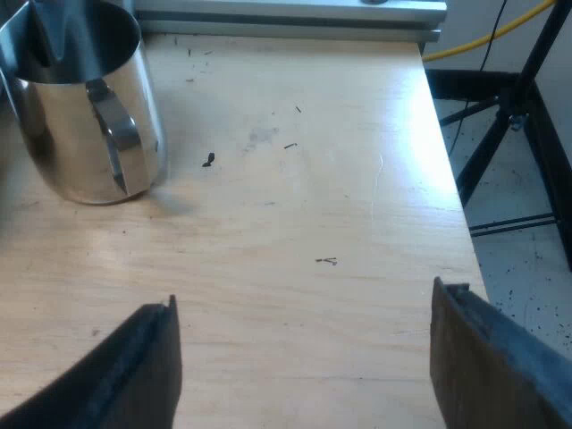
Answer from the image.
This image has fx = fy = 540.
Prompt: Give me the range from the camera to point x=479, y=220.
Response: 131.6 centimeters

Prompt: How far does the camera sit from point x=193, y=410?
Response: 26.3 centimeters

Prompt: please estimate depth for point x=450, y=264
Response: 32.3 centimeters

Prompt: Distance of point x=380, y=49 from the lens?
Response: 44.3 centimeters

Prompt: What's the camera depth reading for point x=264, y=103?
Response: 39.7 centimeters

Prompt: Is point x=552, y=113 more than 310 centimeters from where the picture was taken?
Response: No

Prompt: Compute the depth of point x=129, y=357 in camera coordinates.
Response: 8.6 centimeters

